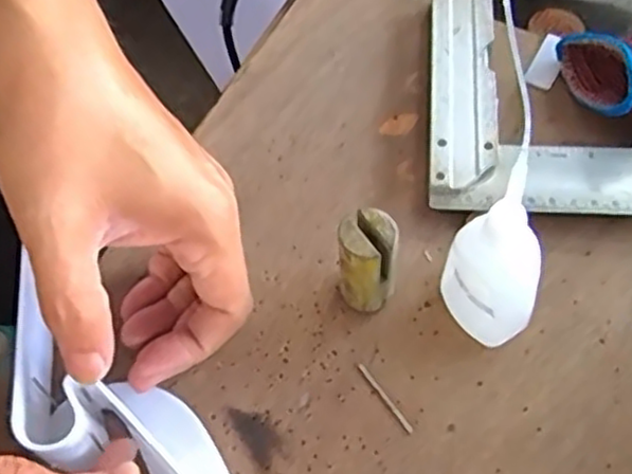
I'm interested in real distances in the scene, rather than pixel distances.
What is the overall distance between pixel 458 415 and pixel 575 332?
68 mm

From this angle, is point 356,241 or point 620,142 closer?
point 356,241

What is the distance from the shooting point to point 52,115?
26.3cm

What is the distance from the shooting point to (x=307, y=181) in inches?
15.07

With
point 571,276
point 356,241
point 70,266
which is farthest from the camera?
point 571,276

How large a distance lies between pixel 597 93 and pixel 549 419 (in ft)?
0.597

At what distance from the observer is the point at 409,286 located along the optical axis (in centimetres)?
35.0

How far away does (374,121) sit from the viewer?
15.86 inches

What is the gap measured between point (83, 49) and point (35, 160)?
4.4cm

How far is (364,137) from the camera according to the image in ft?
1.304

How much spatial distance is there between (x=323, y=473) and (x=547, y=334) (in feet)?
0.388

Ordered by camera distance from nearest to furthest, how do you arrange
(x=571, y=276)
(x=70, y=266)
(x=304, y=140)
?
(x=70, y=266) < (x=571, y=276) < (x=304, y=140)

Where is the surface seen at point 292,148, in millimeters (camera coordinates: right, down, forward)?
(-12, -46, 395)

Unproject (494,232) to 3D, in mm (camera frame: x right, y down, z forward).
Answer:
(68, -2, 280)

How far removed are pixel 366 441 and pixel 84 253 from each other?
0.136 m

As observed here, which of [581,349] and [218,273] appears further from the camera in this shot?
[581,349]

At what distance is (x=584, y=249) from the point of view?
0.353 metres

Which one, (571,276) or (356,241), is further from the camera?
(571,276)

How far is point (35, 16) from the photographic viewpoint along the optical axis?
26.7 cm

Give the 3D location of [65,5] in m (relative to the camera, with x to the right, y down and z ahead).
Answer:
(-0.089, -0.082, 0.276)

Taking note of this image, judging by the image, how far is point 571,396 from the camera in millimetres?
316

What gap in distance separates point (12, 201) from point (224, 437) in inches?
4.99

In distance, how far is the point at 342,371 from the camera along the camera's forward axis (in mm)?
329
